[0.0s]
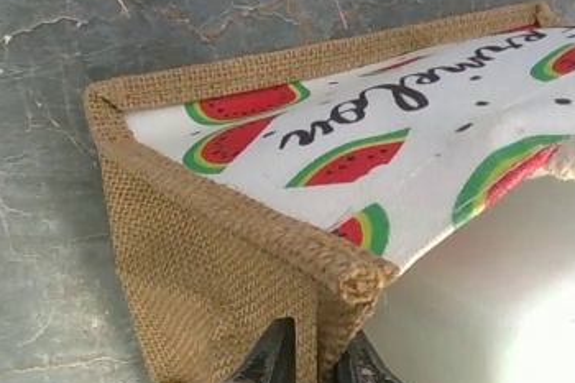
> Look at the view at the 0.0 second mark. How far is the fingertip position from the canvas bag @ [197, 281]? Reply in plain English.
The canvas bag @ [197, 281] is 1.9 inches away.
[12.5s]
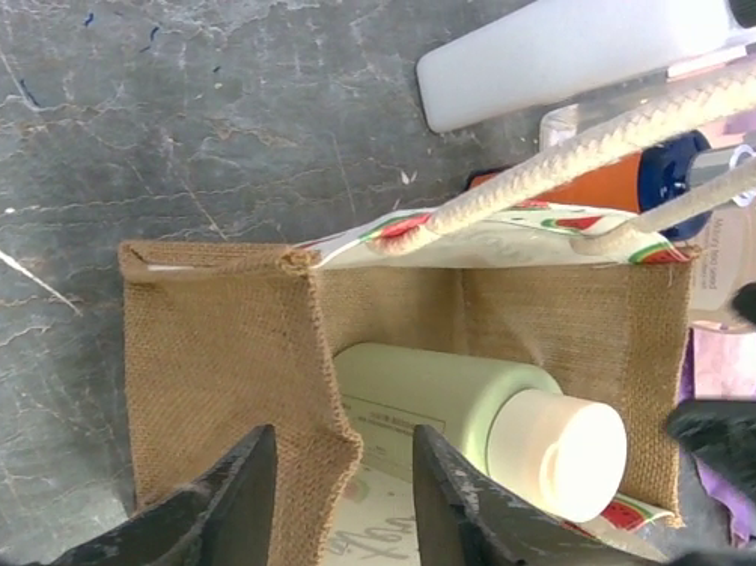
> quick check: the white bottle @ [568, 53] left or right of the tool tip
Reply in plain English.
My answer: right.
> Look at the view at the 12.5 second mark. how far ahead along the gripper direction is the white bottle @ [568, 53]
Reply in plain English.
Something like 7.9 inches.
